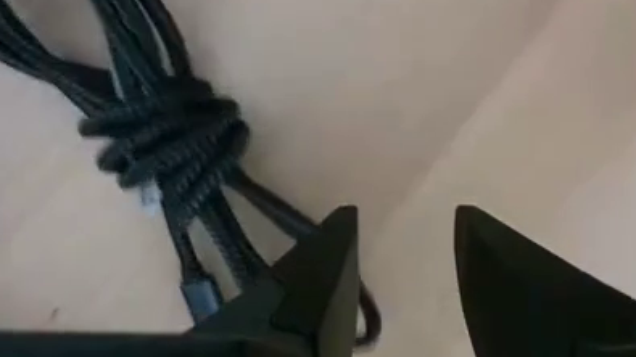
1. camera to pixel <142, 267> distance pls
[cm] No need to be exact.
About 18 centimeters
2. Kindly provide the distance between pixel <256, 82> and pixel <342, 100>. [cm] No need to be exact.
About 3 centimeters
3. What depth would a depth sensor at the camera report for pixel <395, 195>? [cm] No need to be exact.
About 19 centimeters
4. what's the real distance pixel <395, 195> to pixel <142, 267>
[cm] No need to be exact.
About 9 centimeters
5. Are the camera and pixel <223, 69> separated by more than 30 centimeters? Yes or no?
No
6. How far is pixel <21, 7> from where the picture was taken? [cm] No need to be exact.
About 18 centimeters
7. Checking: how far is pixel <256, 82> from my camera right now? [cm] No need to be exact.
About 18 centimeters
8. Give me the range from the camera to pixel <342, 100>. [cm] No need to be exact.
About 18 centimeters
